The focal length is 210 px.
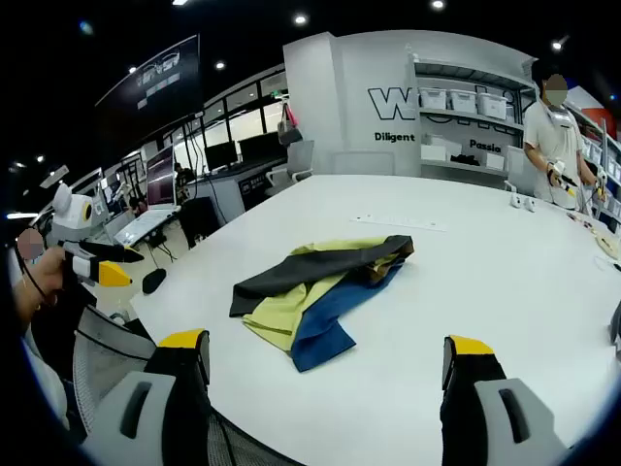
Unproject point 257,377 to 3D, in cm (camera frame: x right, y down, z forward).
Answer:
(-9.0, 18.6, 23.1)

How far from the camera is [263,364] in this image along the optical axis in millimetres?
249

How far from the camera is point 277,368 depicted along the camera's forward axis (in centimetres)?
24.3

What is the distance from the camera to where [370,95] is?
2.130 meters

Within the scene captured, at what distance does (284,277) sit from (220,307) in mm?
147

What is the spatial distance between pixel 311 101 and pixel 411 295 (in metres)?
2.771

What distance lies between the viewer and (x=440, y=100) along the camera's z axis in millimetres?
1443

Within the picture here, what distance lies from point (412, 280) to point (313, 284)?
0.617 ft

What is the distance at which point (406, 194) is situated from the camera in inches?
30.50

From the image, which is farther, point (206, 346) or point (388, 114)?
point (388, 114)

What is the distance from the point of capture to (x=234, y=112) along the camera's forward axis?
3399 mm

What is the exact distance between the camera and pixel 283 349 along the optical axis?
268 millimetres

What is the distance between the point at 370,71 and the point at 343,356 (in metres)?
3.011

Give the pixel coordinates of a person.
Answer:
[553, 136]

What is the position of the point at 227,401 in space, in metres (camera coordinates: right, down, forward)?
(-0.128, 0.214, 0.193)

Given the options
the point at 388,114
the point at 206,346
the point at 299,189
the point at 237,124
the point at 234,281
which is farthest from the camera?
the point at 237,124

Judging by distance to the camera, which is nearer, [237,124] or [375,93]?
[375,93]

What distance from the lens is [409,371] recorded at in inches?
8.33
